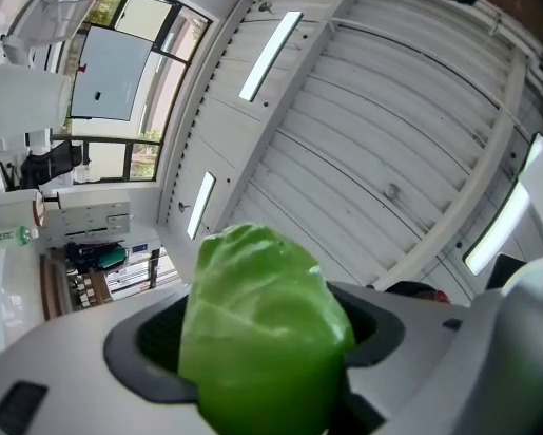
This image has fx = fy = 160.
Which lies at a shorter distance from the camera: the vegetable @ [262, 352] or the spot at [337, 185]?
the vegetable @ [262, 352]

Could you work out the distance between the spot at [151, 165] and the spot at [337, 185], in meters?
approximately 3.7 meters

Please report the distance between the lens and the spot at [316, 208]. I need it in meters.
approximately 1.7 meters

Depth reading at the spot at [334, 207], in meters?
approximately 1.6 meters

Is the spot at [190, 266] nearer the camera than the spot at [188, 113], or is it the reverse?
the spot at [188, 113]

